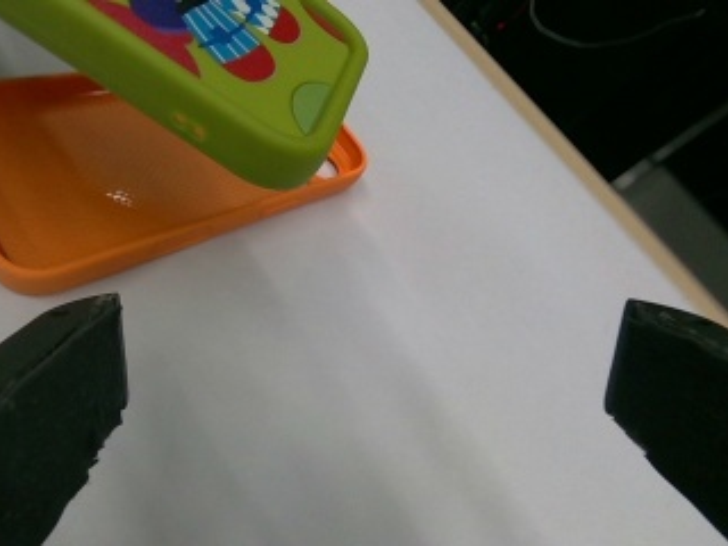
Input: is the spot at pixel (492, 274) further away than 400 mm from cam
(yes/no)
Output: no
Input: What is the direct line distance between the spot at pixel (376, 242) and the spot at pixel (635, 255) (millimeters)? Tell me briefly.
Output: Roughly 219 mm.
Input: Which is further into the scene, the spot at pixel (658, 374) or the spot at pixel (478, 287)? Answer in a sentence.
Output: The spot at pixel (478, 287) is the farther one.
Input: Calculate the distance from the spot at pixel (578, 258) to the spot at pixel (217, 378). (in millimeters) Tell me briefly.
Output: Around 239 mm.
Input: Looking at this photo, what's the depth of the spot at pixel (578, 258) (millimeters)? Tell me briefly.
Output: Approximately 310 mm.
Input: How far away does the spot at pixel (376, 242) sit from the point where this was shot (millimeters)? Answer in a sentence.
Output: I'd say 223 mm.
